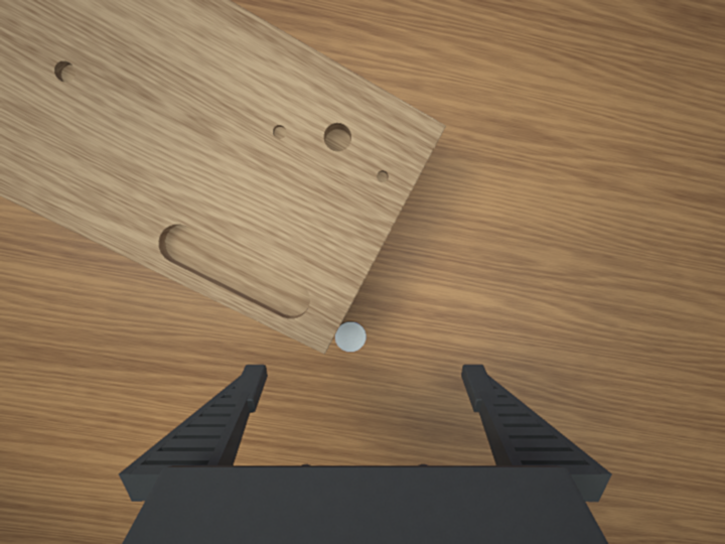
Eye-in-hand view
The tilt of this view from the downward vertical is 7 deg.
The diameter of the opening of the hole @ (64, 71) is 1 centimetre.
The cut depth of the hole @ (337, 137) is 1 centimetre.
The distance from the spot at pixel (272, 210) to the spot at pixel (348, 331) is 10 centimetres.
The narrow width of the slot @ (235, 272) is 2 centimetres.
